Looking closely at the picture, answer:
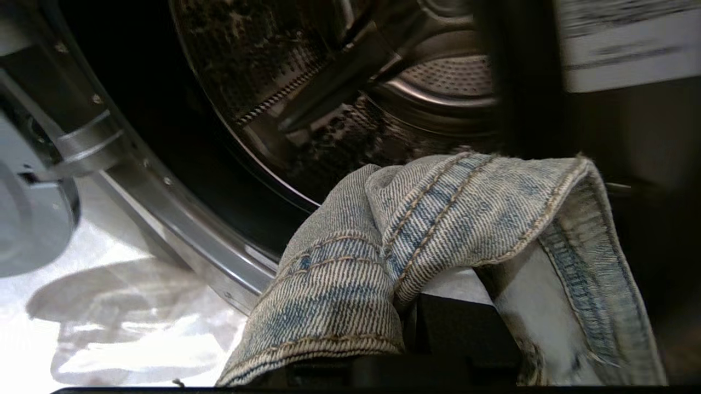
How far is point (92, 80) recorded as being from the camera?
342 millimetres

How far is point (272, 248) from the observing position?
41.7cm

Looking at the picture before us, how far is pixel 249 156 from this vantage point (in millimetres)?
470

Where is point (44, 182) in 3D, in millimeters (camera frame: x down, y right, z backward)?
(-14, -340, -382)

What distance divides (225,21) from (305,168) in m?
0.212

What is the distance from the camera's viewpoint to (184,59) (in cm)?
41.8

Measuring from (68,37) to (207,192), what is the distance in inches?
7.64

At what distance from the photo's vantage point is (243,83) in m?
0.474

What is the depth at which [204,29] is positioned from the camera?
1.401 ft

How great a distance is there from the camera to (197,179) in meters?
0.421

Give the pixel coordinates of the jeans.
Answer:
(438,219)

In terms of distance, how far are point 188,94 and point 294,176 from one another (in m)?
0.163

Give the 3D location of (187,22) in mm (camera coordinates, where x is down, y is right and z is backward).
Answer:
(-203, -194, -408)

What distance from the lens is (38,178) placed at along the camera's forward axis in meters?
0.375
